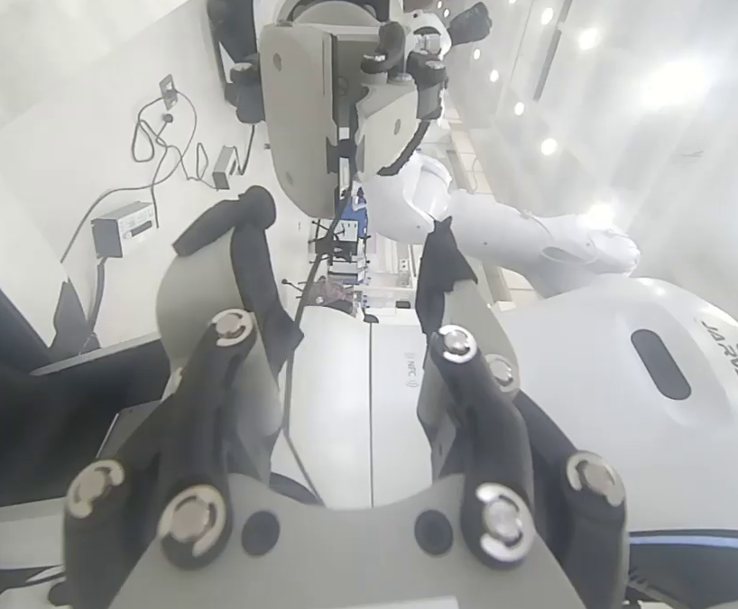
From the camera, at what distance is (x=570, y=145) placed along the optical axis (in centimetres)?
519.0

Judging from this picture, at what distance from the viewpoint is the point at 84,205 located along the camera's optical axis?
1.161 m

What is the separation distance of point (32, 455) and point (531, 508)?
695 millimetres

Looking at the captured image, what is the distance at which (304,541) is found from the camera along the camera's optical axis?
6.6 centimetres

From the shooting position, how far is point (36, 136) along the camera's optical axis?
963 millimetres

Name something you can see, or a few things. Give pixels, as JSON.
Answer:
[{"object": "thin dark strand", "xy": [288, 390]}]

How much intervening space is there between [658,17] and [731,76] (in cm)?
107.4

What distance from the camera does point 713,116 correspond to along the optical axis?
3.665m

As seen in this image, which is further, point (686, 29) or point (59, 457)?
point (686, 29)

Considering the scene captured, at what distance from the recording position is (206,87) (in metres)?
1.860

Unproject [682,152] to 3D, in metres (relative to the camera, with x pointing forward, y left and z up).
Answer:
(3.995, -3.189, 1.592)

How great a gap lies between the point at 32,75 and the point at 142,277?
1.480 m

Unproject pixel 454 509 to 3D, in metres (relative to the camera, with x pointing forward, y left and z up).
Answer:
(0.071, -0.013, -0.032)

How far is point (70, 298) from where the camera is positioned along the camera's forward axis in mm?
704

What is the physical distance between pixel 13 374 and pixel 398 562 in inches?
28.09

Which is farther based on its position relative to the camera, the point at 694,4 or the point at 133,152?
the point at 694,4

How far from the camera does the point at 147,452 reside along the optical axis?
82mm

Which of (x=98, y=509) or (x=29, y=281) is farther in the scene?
(x=29, y=281)
